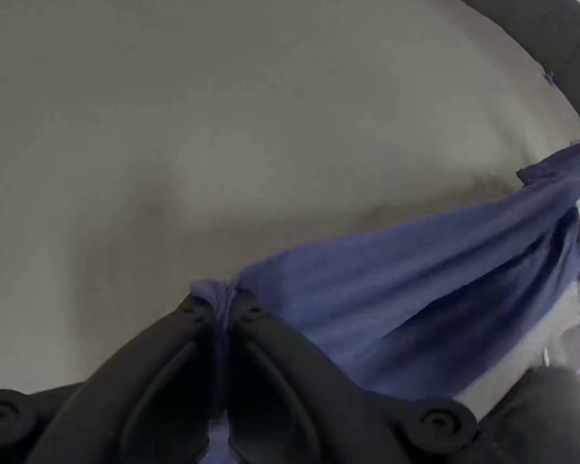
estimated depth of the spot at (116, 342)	8 inches
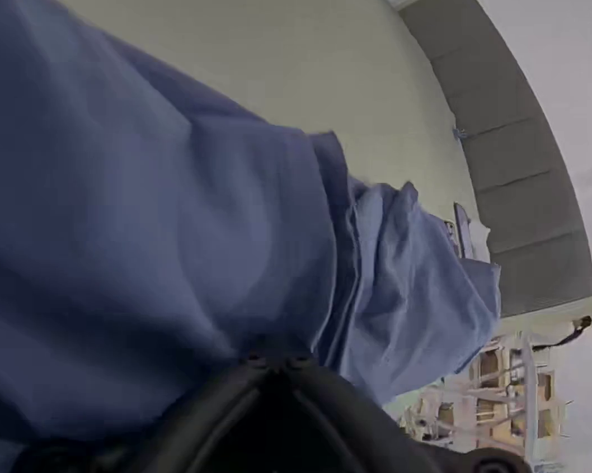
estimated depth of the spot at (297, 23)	9 inches
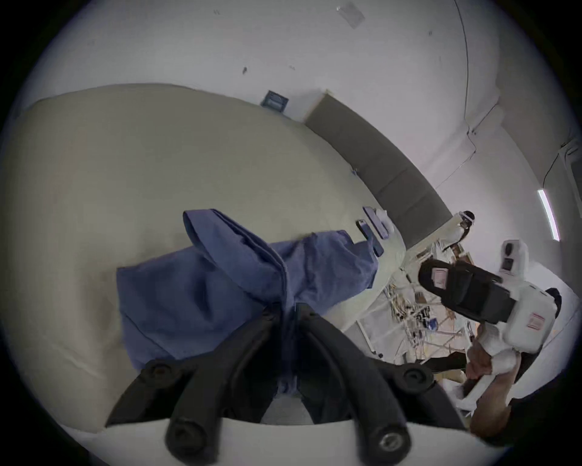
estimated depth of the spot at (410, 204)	28 inches
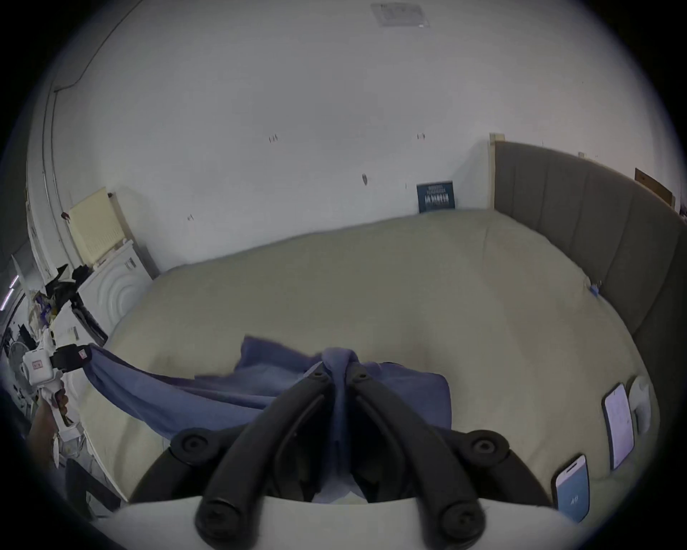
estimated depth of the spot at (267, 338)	17 inches
